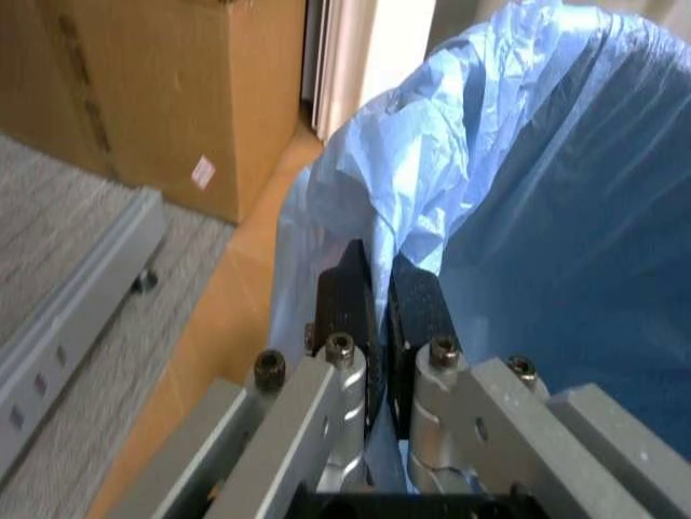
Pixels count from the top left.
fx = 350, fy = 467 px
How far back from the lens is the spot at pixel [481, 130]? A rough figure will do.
14 centimeters.
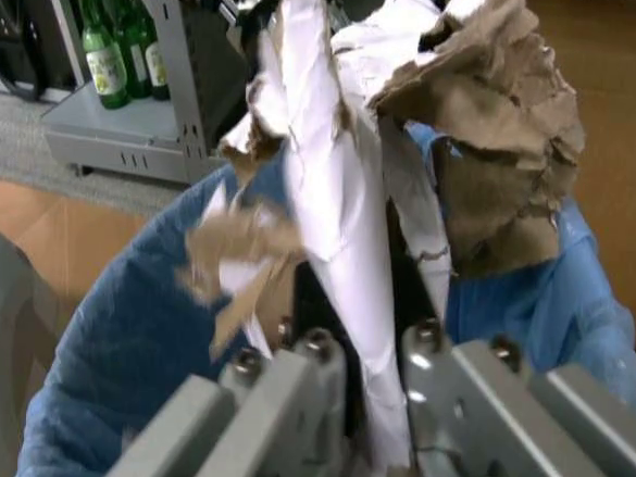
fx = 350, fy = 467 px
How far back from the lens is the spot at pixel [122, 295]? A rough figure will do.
20 centimeters.
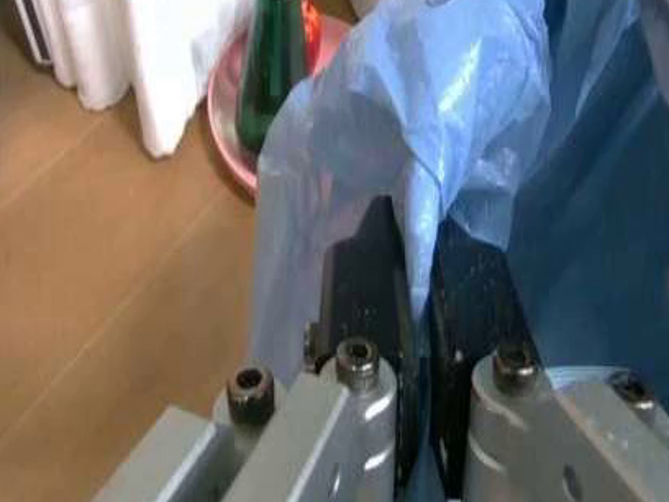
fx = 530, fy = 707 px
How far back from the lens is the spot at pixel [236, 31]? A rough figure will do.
55 centimeters.
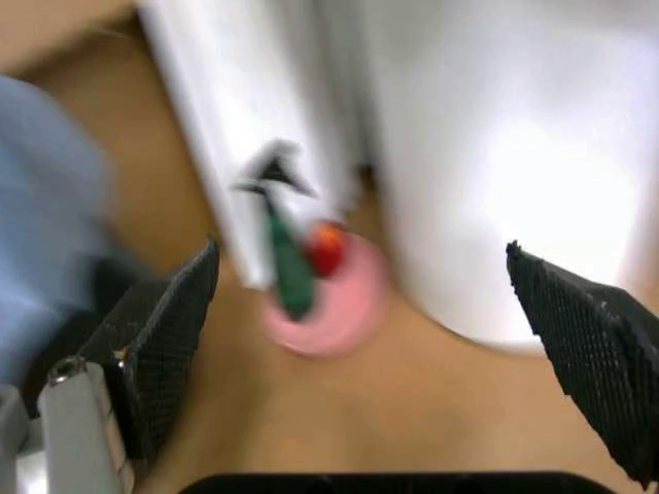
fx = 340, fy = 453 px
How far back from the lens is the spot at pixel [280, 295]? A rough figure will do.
54 centimeters.
